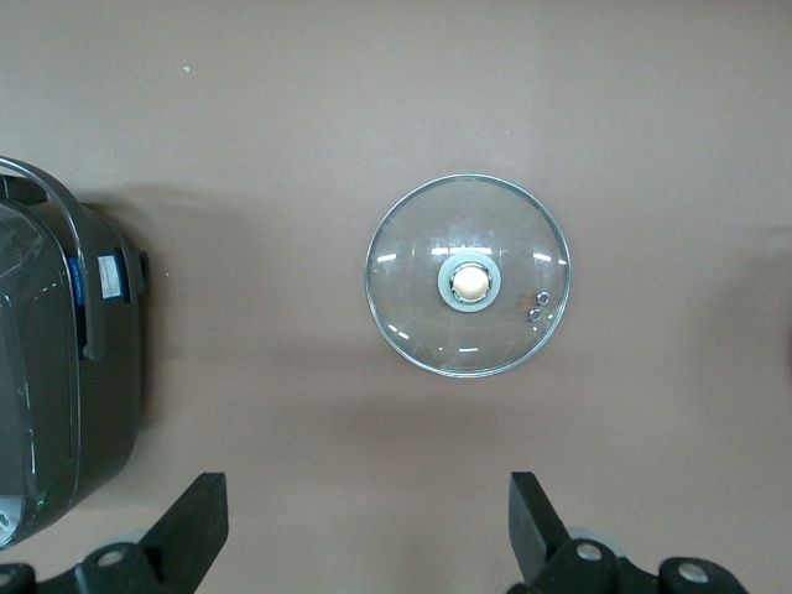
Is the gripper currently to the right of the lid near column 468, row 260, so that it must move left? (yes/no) no
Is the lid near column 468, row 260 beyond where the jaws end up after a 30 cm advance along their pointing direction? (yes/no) yes
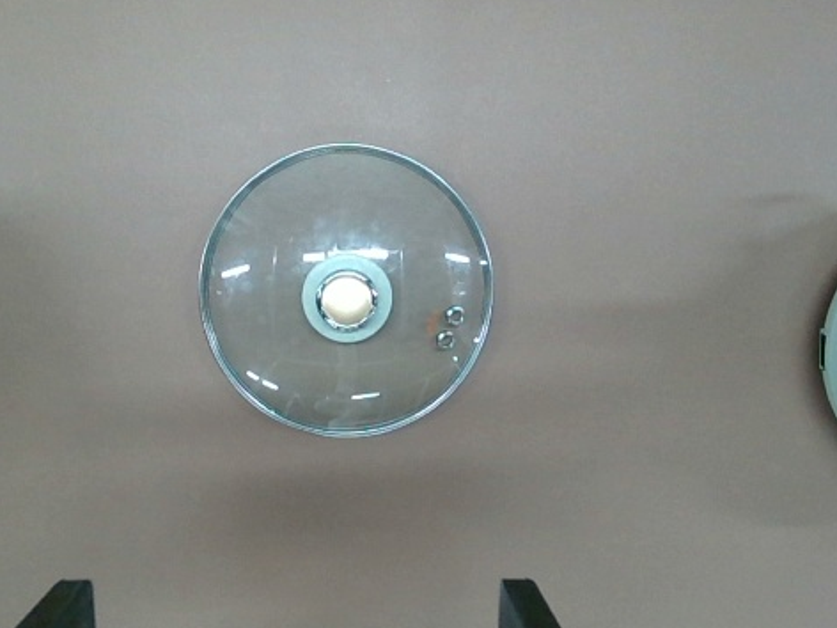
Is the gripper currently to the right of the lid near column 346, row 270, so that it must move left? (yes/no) no
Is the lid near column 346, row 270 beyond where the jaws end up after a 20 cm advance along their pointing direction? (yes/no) yes
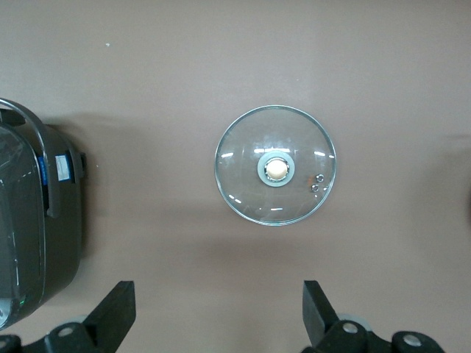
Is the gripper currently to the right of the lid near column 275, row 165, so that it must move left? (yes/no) no
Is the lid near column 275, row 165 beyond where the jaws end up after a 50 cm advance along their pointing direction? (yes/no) no
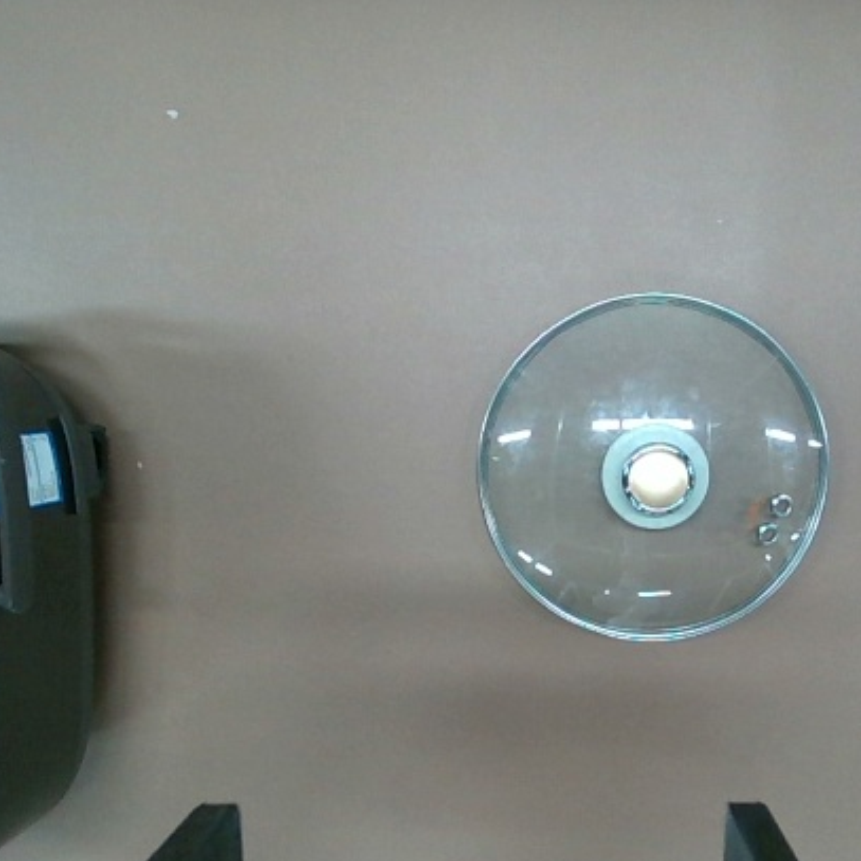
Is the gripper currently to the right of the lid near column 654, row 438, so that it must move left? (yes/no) no
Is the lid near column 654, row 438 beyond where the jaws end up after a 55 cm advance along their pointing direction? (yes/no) no
